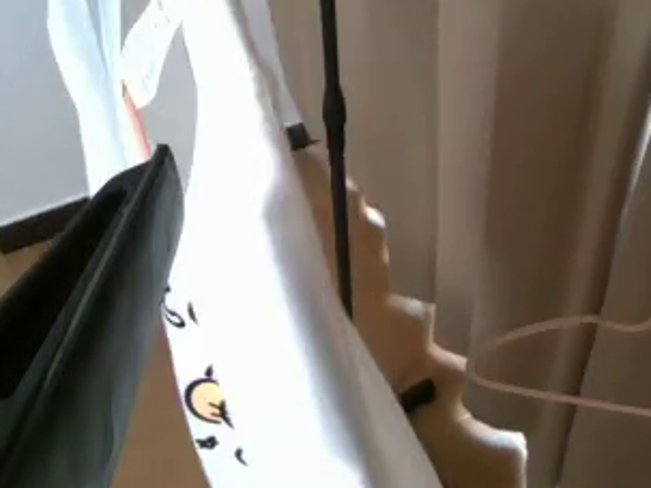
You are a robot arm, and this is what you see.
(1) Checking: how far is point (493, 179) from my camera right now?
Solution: 1100 mm
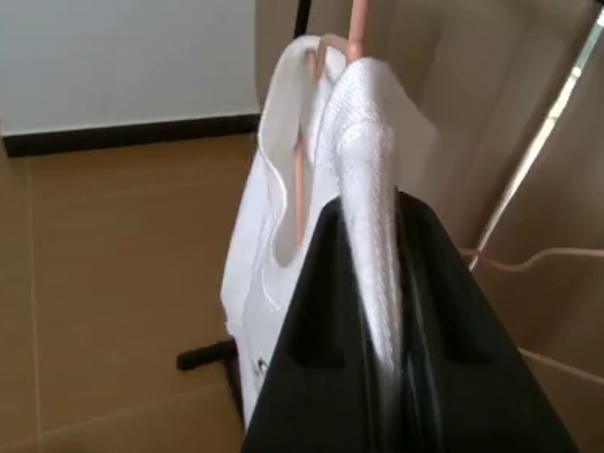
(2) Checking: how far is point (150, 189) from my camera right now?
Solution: 1856 mm
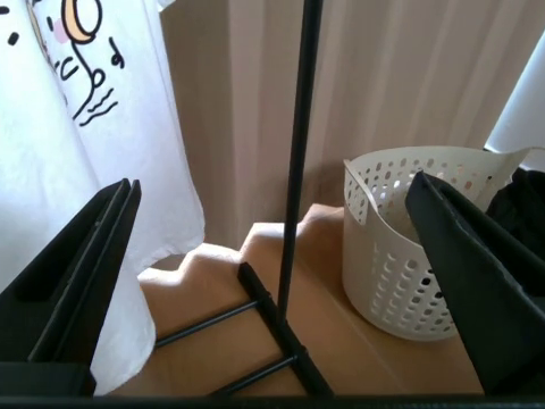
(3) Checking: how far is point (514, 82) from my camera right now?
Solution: 1247 mm
